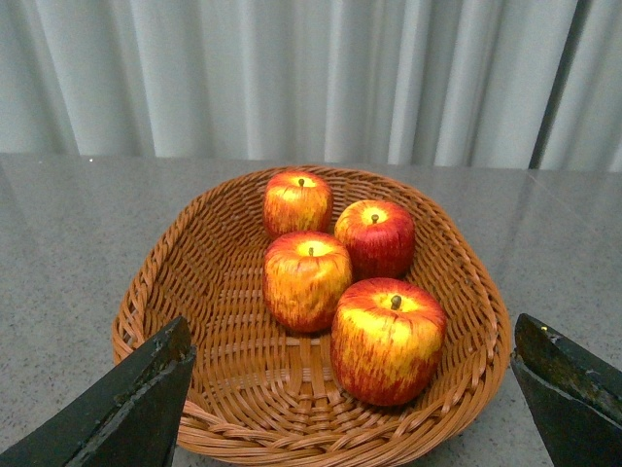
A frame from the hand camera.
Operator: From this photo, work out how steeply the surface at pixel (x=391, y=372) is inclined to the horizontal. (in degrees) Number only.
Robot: 85
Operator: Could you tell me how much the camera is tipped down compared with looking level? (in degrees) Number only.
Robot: 29
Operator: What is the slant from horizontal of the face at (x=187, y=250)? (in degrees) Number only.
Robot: 69
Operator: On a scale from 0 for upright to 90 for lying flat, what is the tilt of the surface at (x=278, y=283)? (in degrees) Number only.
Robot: 17
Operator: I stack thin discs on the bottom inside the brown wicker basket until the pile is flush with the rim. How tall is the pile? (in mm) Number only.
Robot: 55
